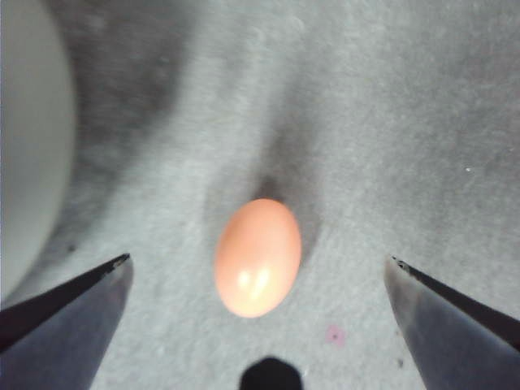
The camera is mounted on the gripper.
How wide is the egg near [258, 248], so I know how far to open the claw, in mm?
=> About 41mm
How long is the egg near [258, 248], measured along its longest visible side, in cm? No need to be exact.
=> About 6cm
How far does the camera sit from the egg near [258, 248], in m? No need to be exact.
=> About 0.17m
